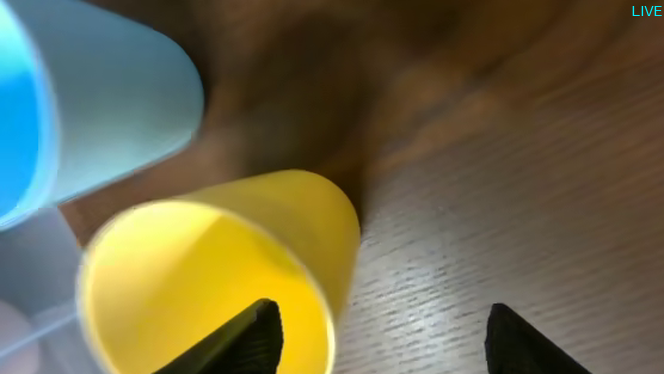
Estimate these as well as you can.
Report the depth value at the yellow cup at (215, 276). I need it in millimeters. Around 151 mm.
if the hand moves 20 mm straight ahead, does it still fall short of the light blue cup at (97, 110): Yes.
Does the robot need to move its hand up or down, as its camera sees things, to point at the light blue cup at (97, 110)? Up.
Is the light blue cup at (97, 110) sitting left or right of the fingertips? Left.
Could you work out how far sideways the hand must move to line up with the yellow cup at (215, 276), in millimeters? Left 64 mm.
